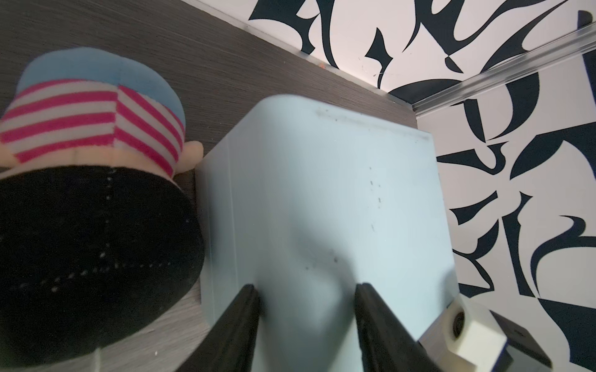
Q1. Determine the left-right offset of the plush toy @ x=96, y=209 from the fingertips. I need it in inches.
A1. 3.8 inches left.

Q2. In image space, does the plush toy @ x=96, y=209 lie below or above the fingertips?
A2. Above.

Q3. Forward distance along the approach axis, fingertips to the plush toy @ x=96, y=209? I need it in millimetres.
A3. 19 millimetres.

